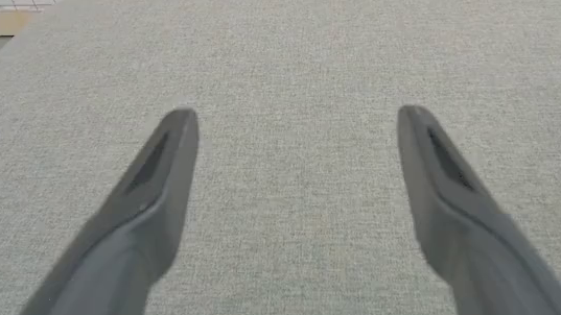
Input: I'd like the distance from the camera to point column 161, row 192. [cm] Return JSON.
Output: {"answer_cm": 8.3}
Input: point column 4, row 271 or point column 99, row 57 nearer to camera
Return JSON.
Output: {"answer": "point column 4, row 271"}
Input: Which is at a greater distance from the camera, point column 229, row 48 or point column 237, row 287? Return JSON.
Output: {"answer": "point column 229, row 48"}
